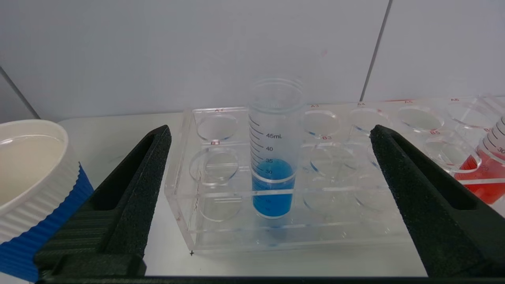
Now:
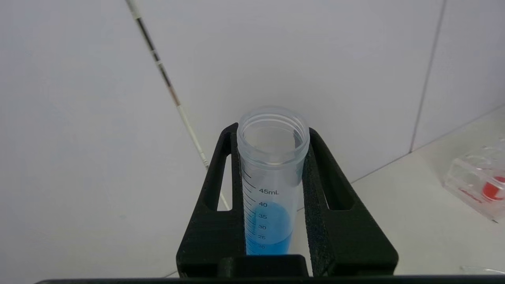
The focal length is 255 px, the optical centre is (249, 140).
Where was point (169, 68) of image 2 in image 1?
out of view
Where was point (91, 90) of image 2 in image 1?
out of view
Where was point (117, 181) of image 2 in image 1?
out of view
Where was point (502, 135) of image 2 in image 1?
out of view
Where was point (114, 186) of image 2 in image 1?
out of view
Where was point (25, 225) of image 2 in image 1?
out of view
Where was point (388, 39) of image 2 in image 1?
out of view
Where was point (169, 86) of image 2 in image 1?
out of view
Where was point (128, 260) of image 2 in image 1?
[200, 41]
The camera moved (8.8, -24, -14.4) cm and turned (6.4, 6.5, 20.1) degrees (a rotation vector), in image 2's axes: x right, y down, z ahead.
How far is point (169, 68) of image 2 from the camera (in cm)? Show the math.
In image 1: out of view, so can't triangulate
Estimated depth ≈ 28.0 cm
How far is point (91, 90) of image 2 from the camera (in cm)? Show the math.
In image 1: out of view, so can't triangulate
Estimated depth ≈ 26.1 cm
